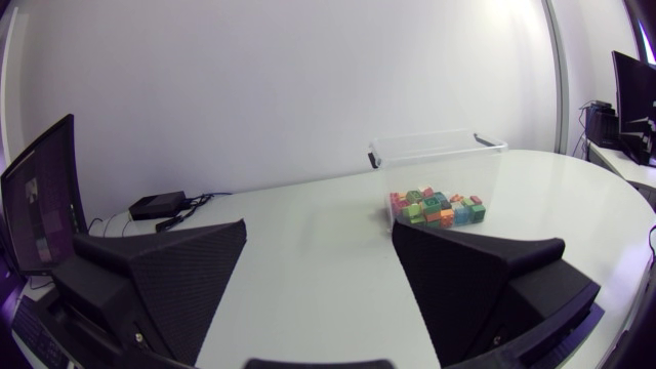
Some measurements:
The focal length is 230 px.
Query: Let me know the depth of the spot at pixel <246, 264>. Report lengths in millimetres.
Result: approximately 436mm
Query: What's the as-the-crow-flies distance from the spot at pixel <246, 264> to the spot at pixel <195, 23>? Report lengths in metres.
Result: approximately 0.816m
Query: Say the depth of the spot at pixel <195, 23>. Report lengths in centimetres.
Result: approximately 64.3cm
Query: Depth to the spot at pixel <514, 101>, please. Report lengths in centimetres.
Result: approximately 78.0cm
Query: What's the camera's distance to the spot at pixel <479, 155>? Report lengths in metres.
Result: approximately 0.348m
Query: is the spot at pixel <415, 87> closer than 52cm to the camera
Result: no
